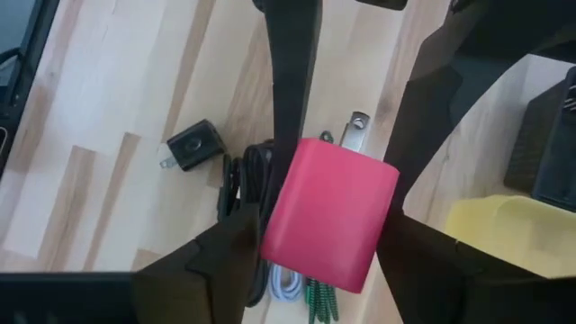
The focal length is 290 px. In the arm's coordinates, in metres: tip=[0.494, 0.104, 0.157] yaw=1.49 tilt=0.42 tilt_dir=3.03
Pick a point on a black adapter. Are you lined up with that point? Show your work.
Black adapter: pixel (191, 145)
Going straight down, the gripper lands at: (316, 213)
Offset right in the picture ≈ -0.090 m
Offset up in the picture ≈ 0.041 m
Picture right, in the arm's axes = (cos(yaw), sin(yaw)) = (cos(1.49), sin(1.49)) = (0.081, 0.997)
Picture up, in the arm's axes = (-sin(yaw), cos(yaw)) = (-0.997, 0.081)
Move = offset right × picture right + offset up × picture up = -0.090 × (0.081, 0.997) + 0.041 × (-0.997, 0.081) = (-0.048, -0.086) m
Goal = tip + move = (0.494, 0.104) + (-0.048, -0.086) = (0.446, 0.018) m
Distance to move = √((-0.048)² + (-0.086)²) = 0.098 m
Lined up (within 0.02 m)? 0.098 ≥ 0.02, so no
